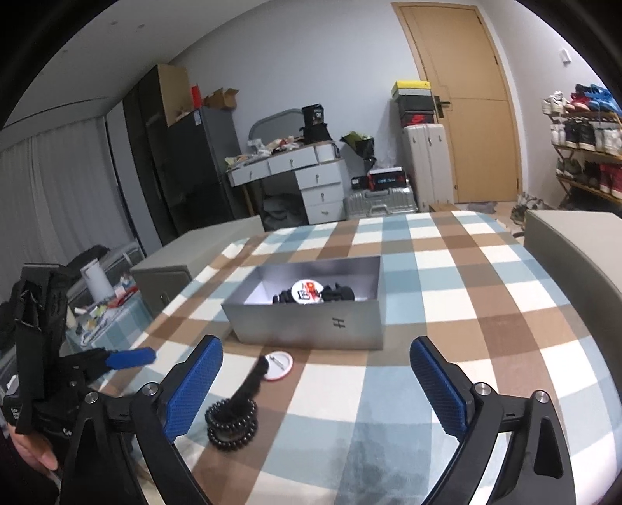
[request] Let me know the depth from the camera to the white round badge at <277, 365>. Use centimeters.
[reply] 24.4
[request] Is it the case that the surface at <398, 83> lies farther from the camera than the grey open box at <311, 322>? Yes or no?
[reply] Yes
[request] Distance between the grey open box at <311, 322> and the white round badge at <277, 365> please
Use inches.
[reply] 2.5
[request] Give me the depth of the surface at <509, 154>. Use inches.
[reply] 59.6
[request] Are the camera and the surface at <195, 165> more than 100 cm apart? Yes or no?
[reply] Yes
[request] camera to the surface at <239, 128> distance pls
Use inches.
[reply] 81.8
